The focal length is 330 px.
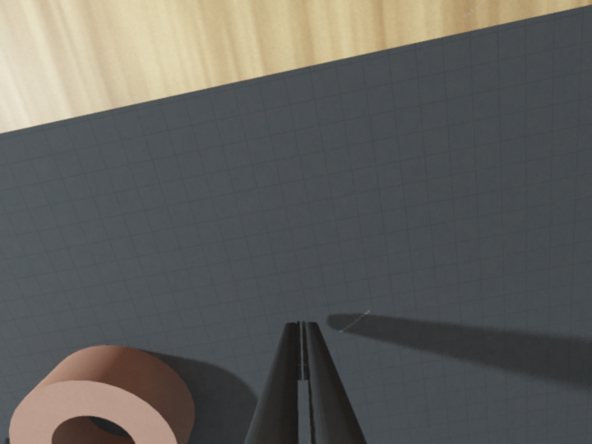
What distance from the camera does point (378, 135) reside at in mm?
108

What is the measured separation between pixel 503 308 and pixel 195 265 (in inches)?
4.57

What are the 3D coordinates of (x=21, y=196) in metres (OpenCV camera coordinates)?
(-0.095, -0.009, 0.116)

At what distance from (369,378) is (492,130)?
0.102 metres

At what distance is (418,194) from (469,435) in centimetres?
11.0

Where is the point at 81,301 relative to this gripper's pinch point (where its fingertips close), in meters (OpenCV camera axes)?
(-0.083, -0.007, 0.009)

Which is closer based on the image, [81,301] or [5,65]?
[5,65]

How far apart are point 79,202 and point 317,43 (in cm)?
9.6

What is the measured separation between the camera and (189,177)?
11.3 centimetres

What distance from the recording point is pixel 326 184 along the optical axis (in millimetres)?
113

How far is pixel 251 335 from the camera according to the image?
13.0 cm

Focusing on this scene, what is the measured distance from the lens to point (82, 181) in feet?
0.374

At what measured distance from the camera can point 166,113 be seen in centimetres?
10.7

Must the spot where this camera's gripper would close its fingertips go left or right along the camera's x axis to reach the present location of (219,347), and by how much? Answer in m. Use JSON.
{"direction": "left", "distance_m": 0.032}

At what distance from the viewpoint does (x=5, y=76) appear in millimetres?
107

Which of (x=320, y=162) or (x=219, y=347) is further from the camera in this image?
(x=219, y=347)

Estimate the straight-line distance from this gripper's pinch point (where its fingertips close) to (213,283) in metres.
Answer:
0.036

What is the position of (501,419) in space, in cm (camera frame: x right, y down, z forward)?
(8.6, 8.3, 14.0)

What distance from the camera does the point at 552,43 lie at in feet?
0.328

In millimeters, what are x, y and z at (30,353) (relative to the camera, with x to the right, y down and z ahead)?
(-107, 53, 135)

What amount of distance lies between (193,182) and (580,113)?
127mm

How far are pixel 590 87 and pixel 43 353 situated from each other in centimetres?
21.7

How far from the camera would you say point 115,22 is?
10.2 cm
